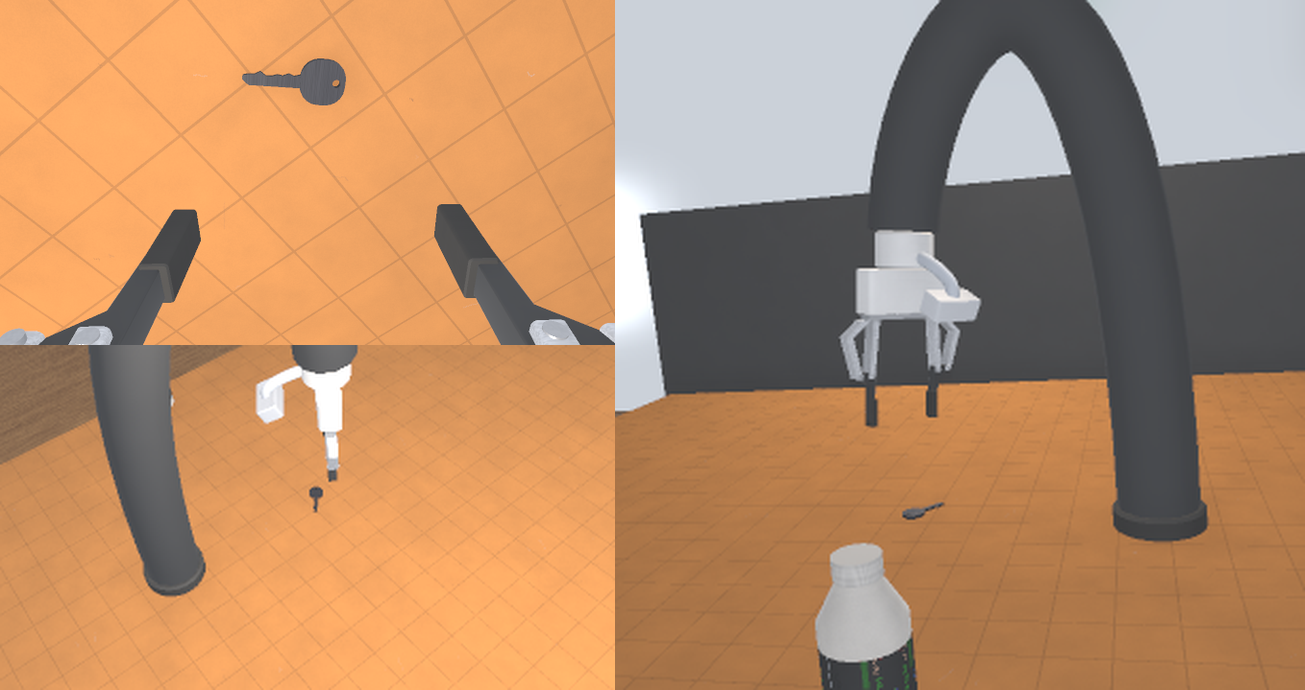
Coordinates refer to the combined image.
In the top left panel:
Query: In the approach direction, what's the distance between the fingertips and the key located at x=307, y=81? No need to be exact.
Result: around 9 cm
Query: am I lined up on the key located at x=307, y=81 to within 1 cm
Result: no
